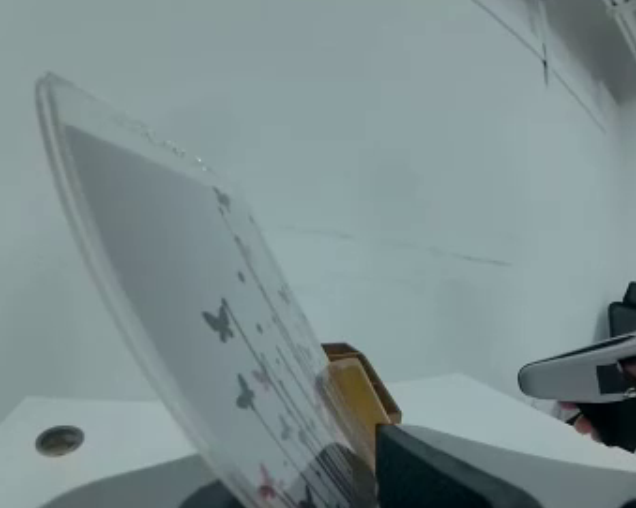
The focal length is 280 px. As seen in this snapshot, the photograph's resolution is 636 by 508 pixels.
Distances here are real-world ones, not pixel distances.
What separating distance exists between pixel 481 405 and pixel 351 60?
91.8cm

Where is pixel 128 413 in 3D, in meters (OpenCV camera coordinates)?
(-0.293, 0.231, 0.352)

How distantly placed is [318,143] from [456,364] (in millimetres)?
845

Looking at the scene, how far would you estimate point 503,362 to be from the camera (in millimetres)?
971

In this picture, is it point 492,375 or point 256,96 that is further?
point 492,375

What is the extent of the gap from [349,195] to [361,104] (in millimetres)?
265

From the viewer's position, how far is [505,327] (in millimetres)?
963

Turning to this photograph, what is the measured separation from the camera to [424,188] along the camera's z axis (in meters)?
0.810

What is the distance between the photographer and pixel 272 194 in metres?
0.662

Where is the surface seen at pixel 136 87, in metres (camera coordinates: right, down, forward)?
(-0.408, -0.377, 0.548)

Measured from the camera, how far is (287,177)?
26.50 inches

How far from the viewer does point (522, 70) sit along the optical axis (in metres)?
1.006

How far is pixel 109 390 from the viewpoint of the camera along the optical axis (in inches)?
20.97

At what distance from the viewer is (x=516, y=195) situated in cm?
97.0

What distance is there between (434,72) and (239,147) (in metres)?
0.691

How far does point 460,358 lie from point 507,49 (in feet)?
4.424

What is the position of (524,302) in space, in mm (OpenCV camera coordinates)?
(870, 192, 1003)

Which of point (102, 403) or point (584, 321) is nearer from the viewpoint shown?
point (102, 403)

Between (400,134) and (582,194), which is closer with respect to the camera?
(400,134)

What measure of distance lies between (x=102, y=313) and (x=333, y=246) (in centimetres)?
55.3

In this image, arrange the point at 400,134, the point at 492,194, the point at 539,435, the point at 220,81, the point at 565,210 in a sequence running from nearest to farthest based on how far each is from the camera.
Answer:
the point at 539,435 < the point at 220,81 < the point at 400,134 < the point at 492,194 < the point at 565,210

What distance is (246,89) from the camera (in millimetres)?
634

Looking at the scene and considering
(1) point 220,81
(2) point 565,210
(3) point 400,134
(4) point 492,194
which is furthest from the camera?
(2) point 565,210
